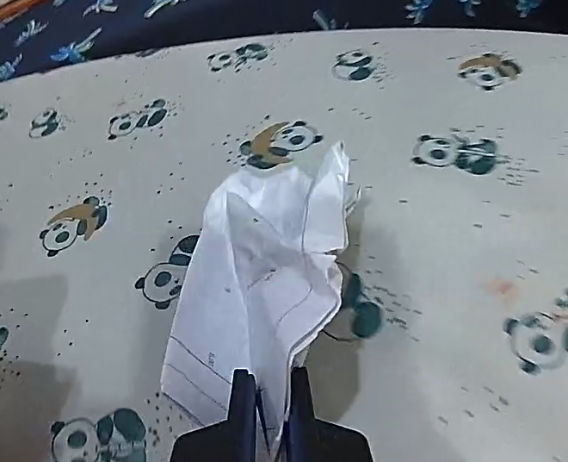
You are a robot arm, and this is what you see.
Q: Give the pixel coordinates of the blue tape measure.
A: blue tape measure not found
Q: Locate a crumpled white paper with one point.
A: [269, 272]
